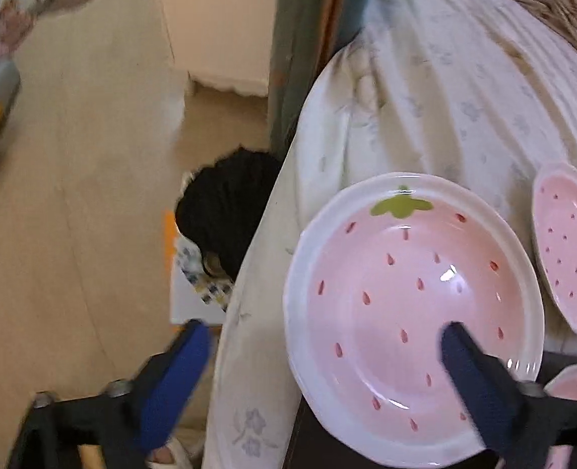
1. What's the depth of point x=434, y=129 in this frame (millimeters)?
234 mm
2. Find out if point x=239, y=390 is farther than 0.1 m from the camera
yes
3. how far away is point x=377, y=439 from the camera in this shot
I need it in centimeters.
14 cm
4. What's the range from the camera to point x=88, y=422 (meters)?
0.06 m
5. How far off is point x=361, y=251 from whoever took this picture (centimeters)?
20 cm
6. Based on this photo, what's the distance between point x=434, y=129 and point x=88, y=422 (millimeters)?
285 mm
